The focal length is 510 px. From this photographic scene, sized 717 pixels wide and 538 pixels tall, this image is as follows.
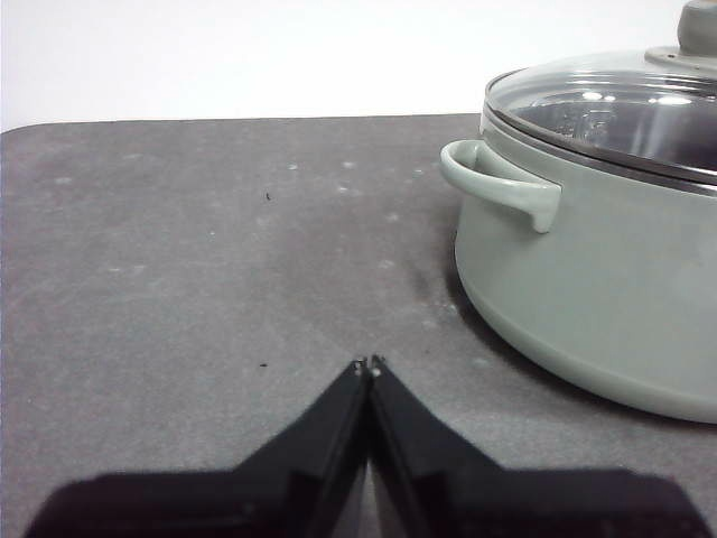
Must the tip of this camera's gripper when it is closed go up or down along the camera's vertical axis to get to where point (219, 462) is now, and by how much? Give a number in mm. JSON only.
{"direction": "down", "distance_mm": 67}

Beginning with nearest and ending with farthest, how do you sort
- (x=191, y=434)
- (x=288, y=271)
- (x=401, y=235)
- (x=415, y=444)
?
(x=415, y=444) → (x=191, y=434) → (x=288, y=271) → (x=401, y=235)

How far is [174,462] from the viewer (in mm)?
248

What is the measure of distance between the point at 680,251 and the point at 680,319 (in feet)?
0.106

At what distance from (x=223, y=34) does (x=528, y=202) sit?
59.2 cm

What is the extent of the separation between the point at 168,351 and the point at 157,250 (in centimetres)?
13.1

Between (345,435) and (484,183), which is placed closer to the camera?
(345,435)

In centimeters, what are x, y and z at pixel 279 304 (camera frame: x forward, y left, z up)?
(35.8, 6.2, -2.4)

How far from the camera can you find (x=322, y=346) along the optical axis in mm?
321

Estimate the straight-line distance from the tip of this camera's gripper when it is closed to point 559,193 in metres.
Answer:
0.150

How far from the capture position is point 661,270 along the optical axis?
0.219 meters

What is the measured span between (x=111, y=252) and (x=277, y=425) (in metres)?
0.236

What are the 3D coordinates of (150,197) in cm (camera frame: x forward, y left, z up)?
(50.4, 21.3, 7.1)

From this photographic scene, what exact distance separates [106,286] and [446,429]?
1.136ft

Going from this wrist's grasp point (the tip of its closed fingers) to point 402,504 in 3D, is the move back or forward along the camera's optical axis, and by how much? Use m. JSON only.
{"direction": "back", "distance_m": 0.051}

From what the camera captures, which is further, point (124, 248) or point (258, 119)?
point (258, 119)

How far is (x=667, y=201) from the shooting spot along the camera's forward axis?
208 mm

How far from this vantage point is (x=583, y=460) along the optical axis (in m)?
0.253

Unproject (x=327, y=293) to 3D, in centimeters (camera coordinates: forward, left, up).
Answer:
(37.2, 2.9, -1.7)

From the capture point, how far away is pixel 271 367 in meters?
0.305

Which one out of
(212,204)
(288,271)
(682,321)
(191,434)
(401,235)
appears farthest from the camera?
(212,204)

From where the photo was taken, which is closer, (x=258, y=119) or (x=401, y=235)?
(x=401, y=235)

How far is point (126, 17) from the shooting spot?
0.653m

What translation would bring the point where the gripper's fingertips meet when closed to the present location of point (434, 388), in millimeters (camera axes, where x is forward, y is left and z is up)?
(160, -39, -41)

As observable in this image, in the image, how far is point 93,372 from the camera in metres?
0.297

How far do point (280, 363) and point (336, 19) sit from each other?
1.841ft

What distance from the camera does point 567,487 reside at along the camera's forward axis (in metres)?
0.055
